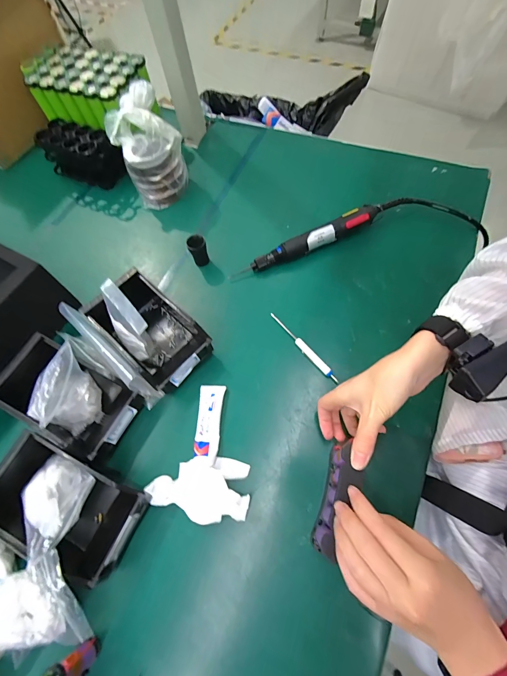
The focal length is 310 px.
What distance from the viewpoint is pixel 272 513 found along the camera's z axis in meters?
0.39

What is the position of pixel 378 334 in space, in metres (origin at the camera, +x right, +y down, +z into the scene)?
(0.194, -0.005, 0.481)

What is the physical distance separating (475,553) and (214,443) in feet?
1.05

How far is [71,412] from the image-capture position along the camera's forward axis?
16.11 inches

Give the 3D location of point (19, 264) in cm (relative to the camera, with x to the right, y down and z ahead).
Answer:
(-34.0, -10.6, 45.1)

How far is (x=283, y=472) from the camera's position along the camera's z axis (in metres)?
0.41

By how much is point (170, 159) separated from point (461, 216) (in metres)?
0.53

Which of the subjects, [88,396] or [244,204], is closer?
[88,396]

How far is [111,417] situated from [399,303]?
48.8 cm

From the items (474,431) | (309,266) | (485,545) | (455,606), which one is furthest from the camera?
(309,266)

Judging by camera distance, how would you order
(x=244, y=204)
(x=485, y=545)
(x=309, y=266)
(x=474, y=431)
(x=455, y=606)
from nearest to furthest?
(x=455, y=606)
(x=485, y=545)
(x=474, y=431)
(x=309, y=266)
(x=244, y=204)

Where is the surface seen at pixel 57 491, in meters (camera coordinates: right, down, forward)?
(-0.225, 0.177, 0.356)

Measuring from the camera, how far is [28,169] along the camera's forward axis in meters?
0.73

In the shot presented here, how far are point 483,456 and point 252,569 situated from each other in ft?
1.05

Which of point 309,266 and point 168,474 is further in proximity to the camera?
point 309,266

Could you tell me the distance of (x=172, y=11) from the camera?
0.54 meters

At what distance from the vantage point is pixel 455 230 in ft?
1.79

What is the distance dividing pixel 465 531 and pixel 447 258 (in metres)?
0.41

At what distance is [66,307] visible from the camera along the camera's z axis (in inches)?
18.08

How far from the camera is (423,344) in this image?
320mm

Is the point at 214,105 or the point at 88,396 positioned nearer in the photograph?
the point at 88,396

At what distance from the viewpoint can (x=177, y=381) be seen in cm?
45.0

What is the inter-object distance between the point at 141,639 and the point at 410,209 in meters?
0.74
